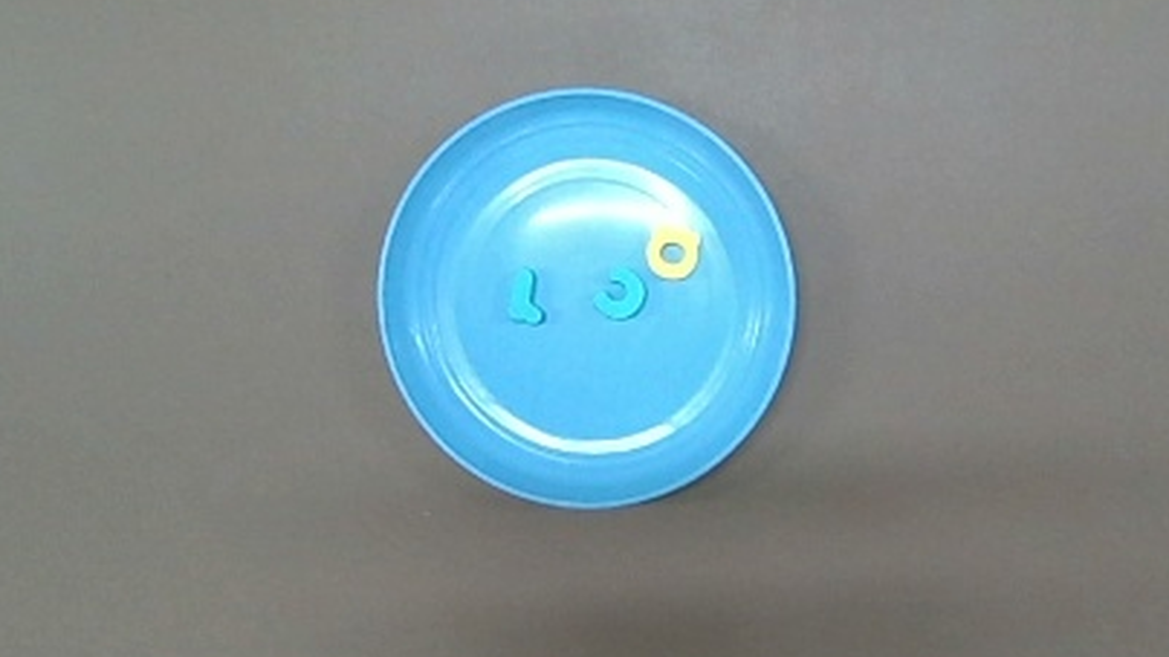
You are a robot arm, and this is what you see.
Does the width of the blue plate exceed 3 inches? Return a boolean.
true
